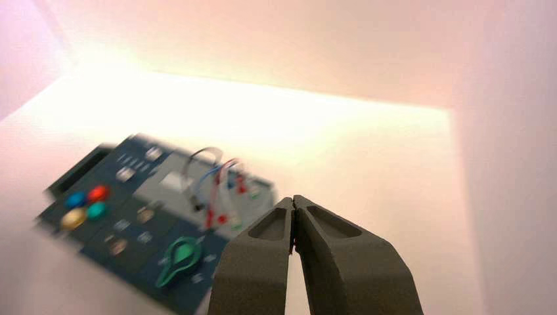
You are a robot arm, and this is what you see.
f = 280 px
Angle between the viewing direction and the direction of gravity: 42°
